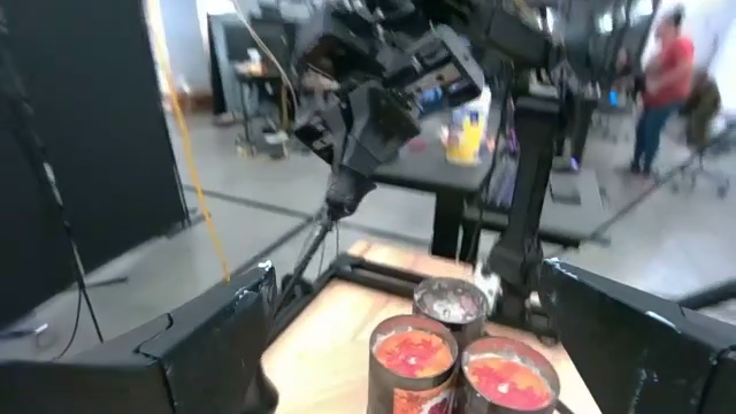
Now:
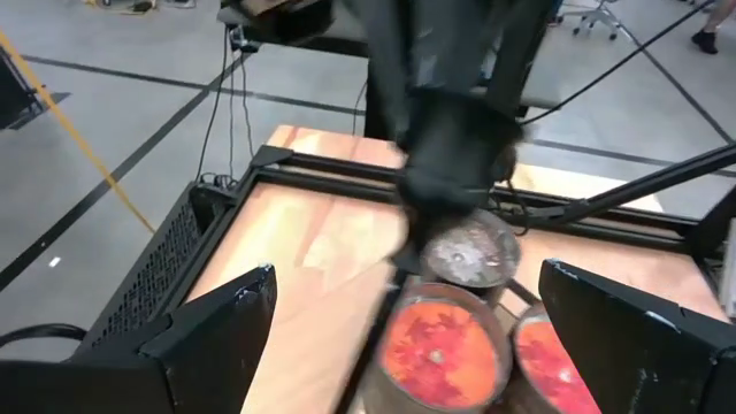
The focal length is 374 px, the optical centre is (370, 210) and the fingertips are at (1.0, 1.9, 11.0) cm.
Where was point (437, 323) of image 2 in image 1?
[419, 344]
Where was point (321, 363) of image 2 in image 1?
[348, 377]
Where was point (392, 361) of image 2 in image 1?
[383, 358]
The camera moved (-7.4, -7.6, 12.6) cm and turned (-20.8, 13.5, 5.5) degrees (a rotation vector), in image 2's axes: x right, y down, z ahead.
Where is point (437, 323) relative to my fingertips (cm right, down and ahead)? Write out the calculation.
Match in image 1: (419, 344)
Lens distortion: small
Without the rotation = (419, 344) rotated by (20.8, -13.5, -5.5) degrees = (335, 201)
Parallax in y = 201 - 323 = -122 px
Pixels from centre = 201 - 210 = -9 px
Depth = (focal length * move down - pixels from centre * move ahead) / parallax = (374 * (-7.6) - (-9) * 12.6) / (-122) = (-2842.4 - (-113.4)) / (-122) = -2729 / (-122) = 22.4 cm
Right of the camera = (x - centre x) * depth / focal length = (437 - 370) * 22.4 / 374 = 4.0 cm
Down from the camera = (y - centre y) * depth / focal length = (323 - 210) * 22.4 / 374 = 6.8 cm
From the fingertips = (right, down, depth) - fingertips = (4.0, 6.8, 22.4) - (1.0, 1.9, 11.0) = (3.0, 4.9, 11.4) cm
Between the fingers? no
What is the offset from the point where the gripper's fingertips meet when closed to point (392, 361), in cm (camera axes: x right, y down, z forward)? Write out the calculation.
Match in image 1: (383, 358)
Lens distortion: small
Without the rotation = (383, 358) rotated by (20.8, -13.5, -5.5) degrees = (302, 218)
Parallax in y = 218 - 361 = -143 px
Pixels from centre = 218 - 210 = 8 px
Depth = (focal length * move down - pixels from centre * move ahead) / parallax = (374 * (-7.6) - 8 * 12.6) / (-143) = (-2842.4 - 100.8) / (-143) = -2943.2 / (-143) = 20.6 cm
Right of the camera = (x - centre x) * depth / focal length = (392 - 370) * 20.6 / 374 = 1.2 cm
Down from the camera = (y - centre y) * depth / focal length = (361 - 210) * 20.6 / 374 = 8.3 cm
From the fingertips = (right, down, depth) - fingertips = (1.2, 8.3, 20.6) - (1.0, 1.9, 11.0) = (0.2, 6.4, 9.6) cm
Between the fingers? no
